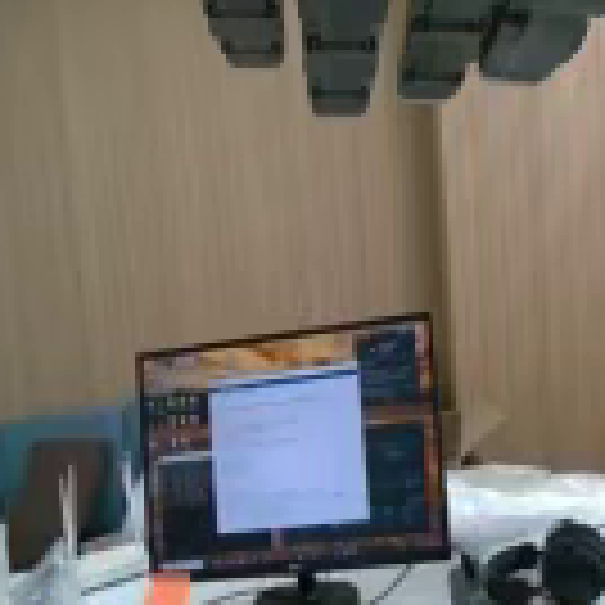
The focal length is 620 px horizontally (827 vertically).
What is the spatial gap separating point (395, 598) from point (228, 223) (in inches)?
68.91

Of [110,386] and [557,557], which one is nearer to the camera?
[557,557]

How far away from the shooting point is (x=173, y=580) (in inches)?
42.96

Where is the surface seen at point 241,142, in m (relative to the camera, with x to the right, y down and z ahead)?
(-0.259, -0.510, 2.654)

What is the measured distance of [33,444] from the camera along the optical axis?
244.4 centimetres

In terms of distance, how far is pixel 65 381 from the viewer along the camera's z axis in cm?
268.6

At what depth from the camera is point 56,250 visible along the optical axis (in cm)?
267.7

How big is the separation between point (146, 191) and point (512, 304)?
156.9 cm

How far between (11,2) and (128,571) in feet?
6.903

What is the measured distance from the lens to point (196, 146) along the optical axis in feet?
8.719

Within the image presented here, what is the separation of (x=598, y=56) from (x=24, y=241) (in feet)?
8.068

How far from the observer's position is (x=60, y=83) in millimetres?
2665

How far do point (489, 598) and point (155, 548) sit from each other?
594 mm

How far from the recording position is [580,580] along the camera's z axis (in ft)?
3.240

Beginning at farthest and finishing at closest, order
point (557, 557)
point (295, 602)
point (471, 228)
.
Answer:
point (471, 228) → point (295, 602) → point (557, 557)

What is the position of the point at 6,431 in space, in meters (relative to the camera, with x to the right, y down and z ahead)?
(-1.223, 0.402, 2.534)

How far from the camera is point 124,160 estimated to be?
104.88 inches

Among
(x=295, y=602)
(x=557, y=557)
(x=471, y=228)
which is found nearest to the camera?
(x=557, y=557)

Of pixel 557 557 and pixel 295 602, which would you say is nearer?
pixel 557 557

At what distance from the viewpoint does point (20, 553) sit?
84.33 inches

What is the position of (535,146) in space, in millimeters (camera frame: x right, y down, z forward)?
(936, -471, 2505)

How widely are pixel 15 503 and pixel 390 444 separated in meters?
1.752

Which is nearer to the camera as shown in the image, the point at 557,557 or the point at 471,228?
the point at 557,557
